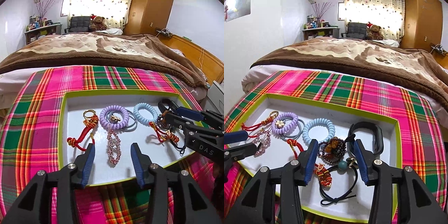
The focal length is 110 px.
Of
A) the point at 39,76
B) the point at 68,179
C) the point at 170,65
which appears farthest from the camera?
the point at 170,65

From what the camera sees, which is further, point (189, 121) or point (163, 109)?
point (163, 109)

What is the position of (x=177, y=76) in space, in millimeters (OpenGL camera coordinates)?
(402, 227, -539)

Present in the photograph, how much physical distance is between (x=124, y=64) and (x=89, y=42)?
0.598m

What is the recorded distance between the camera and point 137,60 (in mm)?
476

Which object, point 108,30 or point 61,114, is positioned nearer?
point 61,114

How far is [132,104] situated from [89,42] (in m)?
0.884

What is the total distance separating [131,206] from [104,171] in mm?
64

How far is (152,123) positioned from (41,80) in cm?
29.6

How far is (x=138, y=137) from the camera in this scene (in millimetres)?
171

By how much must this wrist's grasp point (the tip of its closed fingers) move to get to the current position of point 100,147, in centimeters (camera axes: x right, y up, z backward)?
(-1.7, -0.9, -2.0)

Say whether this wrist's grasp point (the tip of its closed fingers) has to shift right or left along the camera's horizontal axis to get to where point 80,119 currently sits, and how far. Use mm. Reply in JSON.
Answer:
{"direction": "left", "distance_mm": 55}

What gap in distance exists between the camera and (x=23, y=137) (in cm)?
12.9

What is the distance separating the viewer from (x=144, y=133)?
0.177 m

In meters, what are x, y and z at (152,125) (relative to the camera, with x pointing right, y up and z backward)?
(0.063, -0.020, -0.157)

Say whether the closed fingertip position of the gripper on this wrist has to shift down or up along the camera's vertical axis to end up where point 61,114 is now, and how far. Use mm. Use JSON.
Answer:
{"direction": "up", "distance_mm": 40}

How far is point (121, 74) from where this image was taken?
1.018 ft

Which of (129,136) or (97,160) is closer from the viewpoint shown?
(97,160)

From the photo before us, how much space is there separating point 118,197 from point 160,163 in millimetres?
84

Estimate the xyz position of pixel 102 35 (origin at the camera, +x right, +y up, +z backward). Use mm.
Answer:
(-141, 1163, -1304)

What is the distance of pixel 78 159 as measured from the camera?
0.083m

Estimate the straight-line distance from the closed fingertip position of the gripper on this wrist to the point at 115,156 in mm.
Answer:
26

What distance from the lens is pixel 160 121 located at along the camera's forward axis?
0.189m

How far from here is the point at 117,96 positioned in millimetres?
206

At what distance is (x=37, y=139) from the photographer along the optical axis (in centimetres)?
13.6

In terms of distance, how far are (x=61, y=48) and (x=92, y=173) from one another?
797 millimetres

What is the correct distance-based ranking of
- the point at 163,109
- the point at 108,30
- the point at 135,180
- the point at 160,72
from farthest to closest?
the point at 108,30 → the point at 160,72 → the point at 163,109 → the point at 135,180
